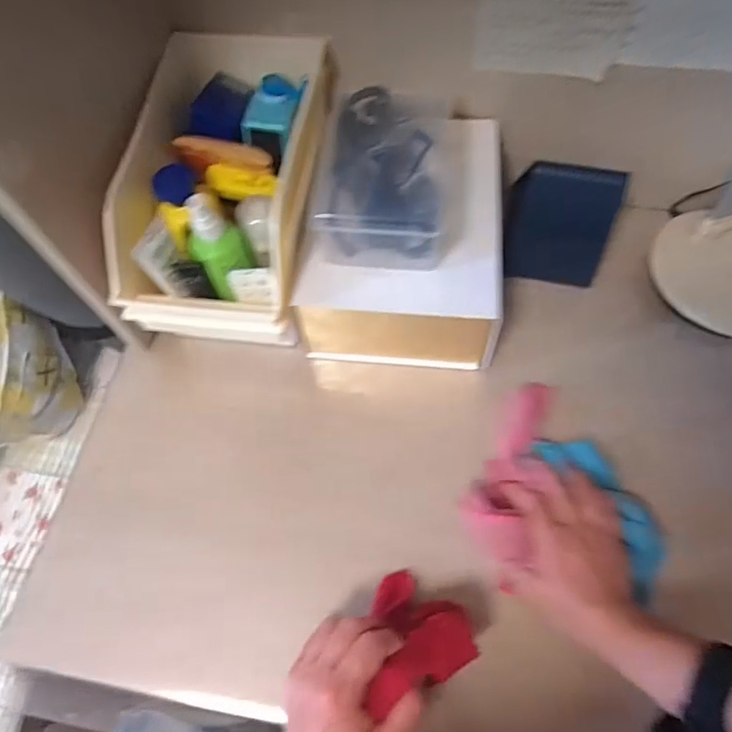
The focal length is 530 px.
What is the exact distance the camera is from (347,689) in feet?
1.139

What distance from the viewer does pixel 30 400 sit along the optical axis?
2.451ft

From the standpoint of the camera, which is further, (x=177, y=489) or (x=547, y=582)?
(x=177, y=489)

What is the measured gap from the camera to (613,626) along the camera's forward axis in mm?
384

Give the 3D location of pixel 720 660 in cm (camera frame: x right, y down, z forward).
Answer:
(22.9, 19.0, 34.2)

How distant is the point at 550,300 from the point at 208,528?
1.523 ft

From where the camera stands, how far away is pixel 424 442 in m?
0.549

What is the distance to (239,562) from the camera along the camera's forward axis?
487mm

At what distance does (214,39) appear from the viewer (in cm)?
53.1

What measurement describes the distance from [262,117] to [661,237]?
0.434m

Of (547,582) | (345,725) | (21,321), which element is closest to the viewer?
(345,725)

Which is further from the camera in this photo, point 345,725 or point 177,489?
point 177,489

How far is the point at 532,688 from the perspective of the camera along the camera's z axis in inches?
17.74

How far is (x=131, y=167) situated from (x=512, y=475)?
0.429 m

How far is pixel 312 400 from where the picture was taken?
1.799 feet

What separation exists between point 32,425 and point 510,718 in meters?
0.710

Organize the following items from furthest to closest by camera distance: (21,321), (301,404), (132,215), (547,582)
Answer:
(21,321) > (301,404) > (132,215) > (547,582)

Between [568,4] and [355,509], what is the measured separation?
497 mm

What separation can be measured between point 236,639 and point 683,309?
1.777 ft

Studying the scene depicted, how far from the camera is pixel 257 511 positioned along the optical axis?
50.7 cm

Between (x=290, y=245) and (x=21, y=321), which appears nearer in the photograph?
(x=290, y=245)

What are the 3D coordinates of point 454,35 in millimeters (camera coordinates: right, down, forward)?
(82, -307, 492)

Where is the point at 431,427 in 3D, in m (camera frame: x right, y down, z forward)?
(0.068, 0.064, 0.550)
